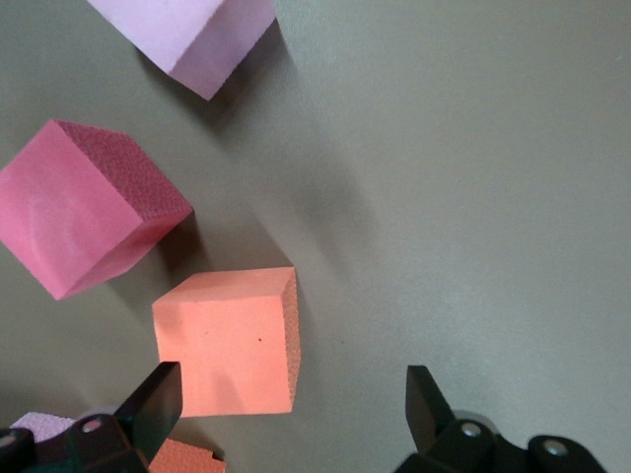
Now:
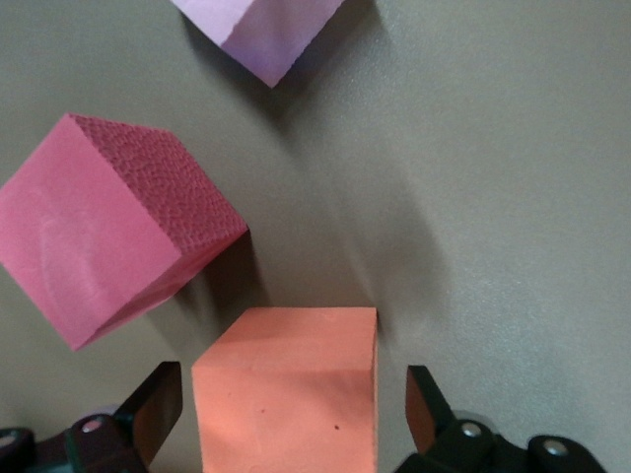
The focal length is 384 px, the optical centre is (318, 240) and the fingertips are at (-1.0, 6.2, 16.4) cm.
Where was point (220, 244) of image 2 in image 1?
[171, 219]
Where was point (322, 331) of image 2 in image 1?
[251, 281]
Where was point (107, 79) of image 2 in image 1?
[72, 91]
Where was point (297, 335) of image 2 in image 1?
[231, 284]
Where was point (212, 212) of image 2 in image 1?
[164, 195]
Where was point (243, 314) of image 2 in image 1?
[191, 276]
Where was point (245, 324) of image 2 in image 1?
[192, 281]
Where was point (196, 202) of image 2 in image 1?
[151, 187]
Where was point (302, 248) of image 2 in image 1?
[236, 224]
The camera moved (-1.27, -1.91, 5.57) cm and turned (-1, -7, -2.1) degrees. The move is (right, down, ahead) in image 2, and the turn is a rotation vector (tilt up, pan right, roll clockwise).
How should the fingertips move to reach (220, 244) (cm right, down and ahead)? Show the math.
In image 1: (171, 219)
Lens distortion: small
With the camera's turn undone = (171, 219) rotated by (1, 7, 2.1) degrees = (223, 209)
Shift in y = 209 - 244 = -35 px
Pixels from centre = 209 - 240 = -31 px
Depth = (focal length * move down - pixels from centre * move ahead) / shift = (384 * (-1.91) - (-31) * 5.57) / (-35) = (-733.44 - (-172.67)) / (-35) = -560.77 / (-35) = 16.0 cm
Right of the camera = (x - centre x) * depth / focal length = (220 - 318) * 16.0 / 384 = -4.1 cm
Down from the camera = (y - centre y) * depth / focal length = (244 - 240) * 16.0 / 384 = 0.2 cm
Offset = (right, down, depth) - fingertips = (-4.1, 0.2, 16.0) - (-1.0, 6.2, 16.4) = (-3.1, -6.0, -0.4) cm
Between the fingers? no
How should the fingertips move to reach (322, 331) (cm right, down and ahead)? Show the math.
In image 1: (251, 281)
Lens distortion: small
With the camera's turn undone = (251, 281) rotated by (1, 7, 2.1) degrees = (297, 272)
Shift in y = 272 - 331 = -59 px
Pixels from centre = 272 - 240 = 32 px
Depth = (focal length * move down - pixels from centre * move ahead) / shift = (384 * (-1.91) - 32 * 5.57) / (-59) = (-733.44 - 178.24) / (-59) = -911.68 / (-59) = 15.5 cm
Right of the camera = (x - centre x) * depth / focal length = (322 - 318) * 15.5 / 384 = 0.2 cm
Down from the camera = (y - centre y) * depth / focal length = (331 - 240) * 15.5 / 384 = 3.7 cm
Offset = (right, down, depth) - fingertips = (0.2, 3.7, 15.5) - (-1.0, 6.2, 16.4) = (1.2, -2.5, -0.9) cm
Between the fingers? no
